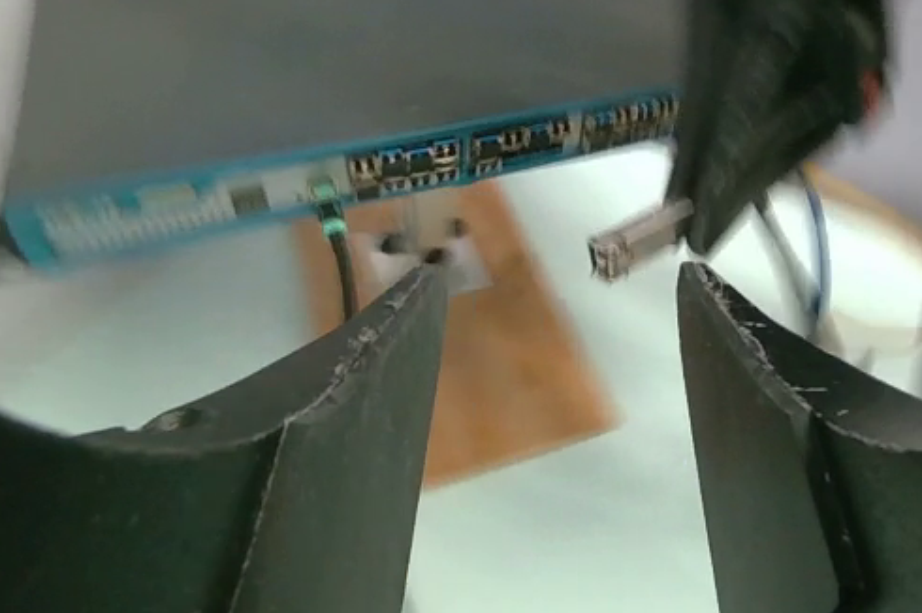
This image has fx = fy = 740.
Prompt: Turn the photo upside down with a half-turn. Is the plug then to the left or right of the switch?
Response: left

Prompt: Reading this photo right to left, which comes first, the plug or the switch?
Response: the plug

Prompt: To touch the plug, would the camera have to travel farther than the switch is from it?
Response: no

Prompt: If depth is the z coordinate along the optical axis, pointing away from the lens, is the depth of the plug lower than that of the switch?
Response: yes

